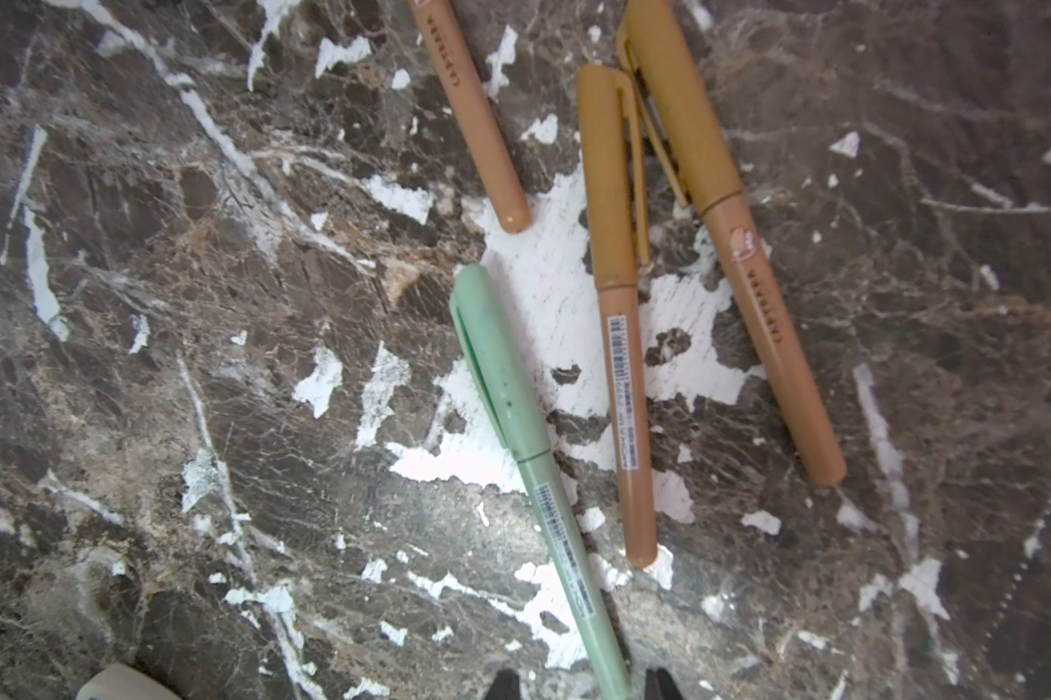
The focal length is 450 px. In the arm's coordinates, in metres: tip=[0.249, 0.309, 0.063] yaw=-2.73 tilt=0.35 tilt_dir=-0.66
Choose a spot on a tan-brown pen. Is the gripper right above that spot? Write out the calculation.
Tan-brown pen: pixel (657, 59)
Going straight down, the gripper lands at: (609, 535)
Offset right in the image ≈ 0.012 m
Offset up in the image ≈ 0.131 m
Image right, in the arm's axes = (cos(yaw), sin(yaw)) = (cos(-2.73), sin(-2.73)) = (-0.916, -0.400)
Image up, in the arm's axes = (-sin(yaw), cos(yaw)) = (0.400, -0.916)
Move = offset right × image right + offset up × image up = 0.012 × (-0.916, -0.400) + 0.131 × (0.400, -0.916) = (0.041, -0.125) m
Goal = tip + move = (0.249, 0.309) + (0.041, -0.125) = (0.290, 0.184) m
Length of the move = √(0.041² + (-0.125)²) = 0.132 m
Lined up (within 0.02 m)? 0.132 ≥ 0.02, so no
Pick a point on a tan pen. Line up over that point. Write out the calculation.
Tan pen: pixel (607, 95)
Going straight down, the gripper lands at: (609, 535)
Offset right in the image ≈ -0.002 m
Offset up in the image ≈ 0.124 m
Image right, in the arm's axes = (cos(yaw), sin(yaw)) = (cos(-2.73), sin(-2.73)) = (-0.916, -0.400)
Image up, in the arm's axes = (-sin(yaw), cos(yaw)) = (0.400, -0.916)
Move = offset right × image right + offset up × image up = -0.002 × (-0.916, -0.400) + 0.124 × (0.400, -0.916) = (0.051, -0.113) m
Goal = tip + move = (0.249, 0.309) + (0.051, -0.113) = (0.300, 0.196) m
Length of the move = √(0.051² + (-0.113)²) = 0.124 m
Already lined up (within 0.02 m)? 0.124 ≥ 0.02, so no
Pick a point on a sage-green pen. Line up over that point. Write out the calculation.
Sage-green pen: pixel (487, 343)
Going straight down, the gripper lands at: (609, 535)
Offset right in the image ≈ -0.037 m
Offset up in the image ≈ 0.060 m
Image right, in the arm's axes = (cos(yaw), sin(yaw)) = (cos(-2.73), sin(-2.73)) = (-0.916, -0.400)
Image up, in the arm's axes = (-sin(yaw), cos(yaw)) = (0.400, -0.916)
Move = offset right × image right + offset up × image up = -0.037 × (-0.916, -0.400) + 0.060 × (0.400, -0.916) = (0.058, -0.040) m
Goal = tip + move = (0.249, 0.309) + (0.058, -0.040) = (0.307, 0.269) m
Length of the move = √(0.058² + (-0.040)²) = 0.070 m
Already lined up (within 0.02 m)? 0.070 ≥ 0.02, so no
